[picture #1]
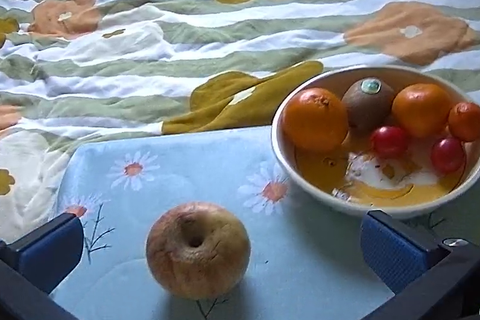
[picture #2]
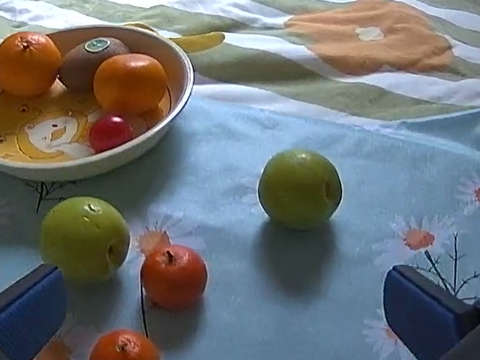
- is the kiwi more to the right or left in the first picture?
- right
